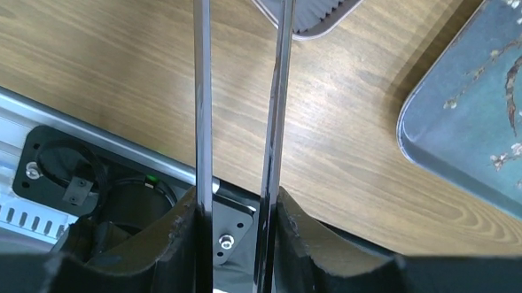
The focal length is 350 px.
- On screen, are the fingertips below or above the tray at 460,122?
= below
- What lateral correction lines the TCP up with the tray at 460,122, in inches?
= 7.3 to the right
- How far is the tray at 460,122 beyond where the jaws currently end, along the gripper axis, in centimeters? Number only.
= 11.9
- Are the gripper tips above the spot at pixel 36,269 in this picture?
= yes
